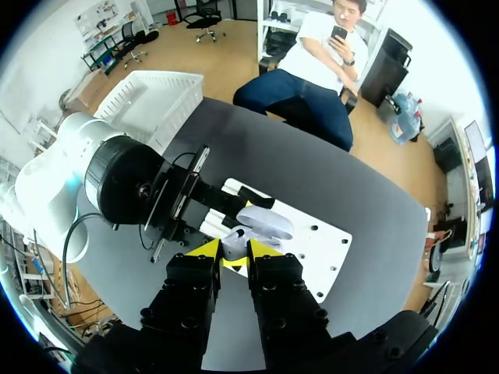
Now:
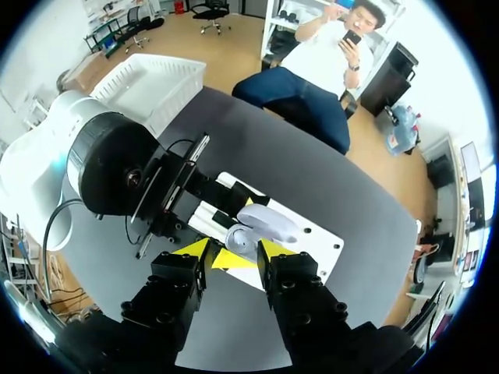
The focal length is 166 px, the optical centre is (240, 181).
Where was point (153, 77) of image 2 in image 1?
[154, 93]
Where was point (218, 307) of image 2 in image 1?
[232, 307]
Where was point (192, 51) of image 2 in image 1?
[190, 61]
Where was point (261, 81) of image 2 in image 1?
[260, 85]
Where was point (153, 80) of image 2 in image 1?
[154, 96]
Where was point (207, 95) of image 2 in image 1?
[207, 106]
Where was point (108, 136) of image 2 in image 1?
[120, 158]
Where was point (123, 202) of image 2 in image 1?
[137, 213]
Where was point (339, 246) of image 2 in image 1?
[347, 241]
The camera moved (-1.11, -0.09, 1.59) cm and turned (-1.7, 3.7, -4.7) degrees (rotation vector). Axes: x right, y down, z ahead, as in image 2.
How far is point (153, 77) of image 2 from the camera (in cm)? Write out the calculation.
Same point in image 1: (154, 93)
Lens distortion: too large to triangulate
Estimated depth: about 41.0 cm
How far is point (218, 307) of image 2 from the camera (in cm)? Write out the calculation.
Same point in image 1: (232, 307)
Lens distortion: too large to triangulate
Estimated depth: about 24.5 cm
